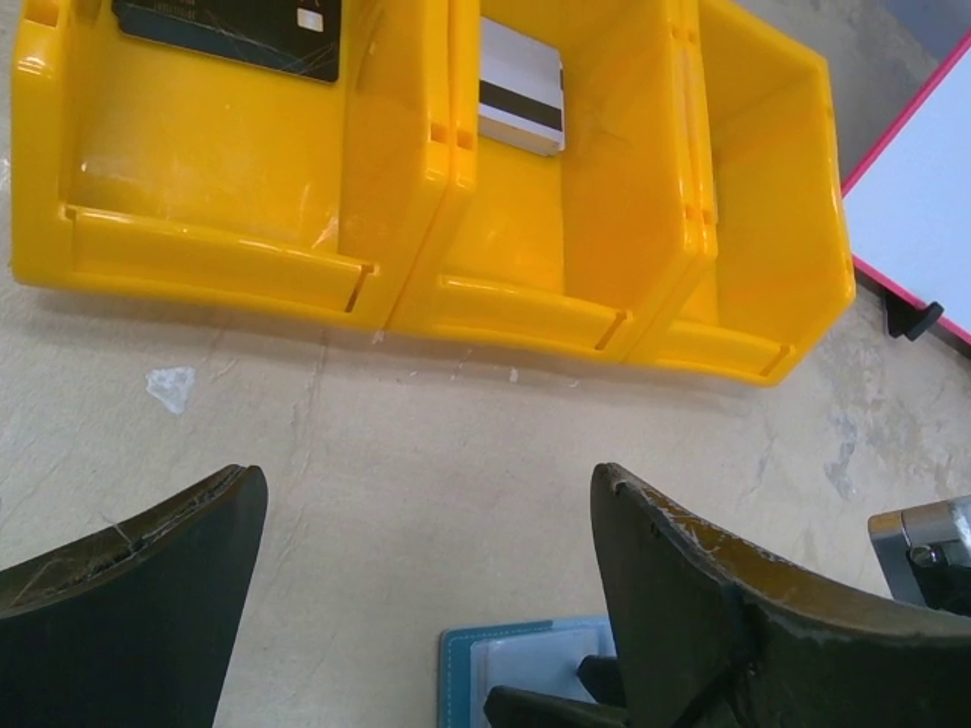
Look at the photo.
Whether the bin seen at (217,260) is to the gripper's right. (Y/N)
N
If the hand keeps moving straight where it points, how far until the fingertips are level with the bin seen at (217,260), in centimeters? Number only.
8.5
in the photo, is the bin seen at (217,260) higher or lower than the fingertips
higher
